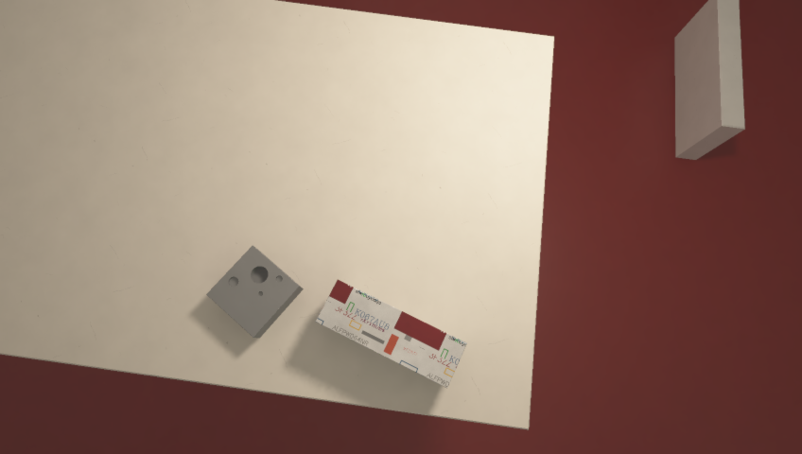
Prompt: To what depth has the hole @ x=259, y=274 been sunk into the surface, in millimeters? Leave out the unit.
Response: 15

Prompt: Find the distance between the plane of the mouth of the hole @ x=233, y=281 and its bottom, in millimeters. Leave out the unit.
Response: 6

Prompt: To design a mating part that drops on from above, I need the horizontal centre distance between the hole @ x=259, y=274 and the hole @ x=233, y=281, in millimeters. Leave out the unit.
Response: 41

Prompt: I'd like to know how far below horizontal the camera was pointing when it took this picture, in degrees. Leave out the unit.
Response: 75

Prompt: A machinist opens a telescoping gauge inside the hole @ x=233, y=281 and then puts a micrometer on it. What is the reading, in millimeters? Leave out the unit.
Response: 16

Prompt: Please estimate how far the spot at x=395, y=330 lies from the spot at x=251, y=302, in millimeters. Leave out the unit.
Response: 232

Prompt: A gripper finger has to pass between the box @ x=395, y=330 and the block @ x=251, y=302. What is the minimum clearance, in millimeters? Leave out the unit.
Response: 55

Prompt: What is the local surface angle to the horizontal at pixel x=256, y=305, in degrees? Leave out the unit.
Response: 0

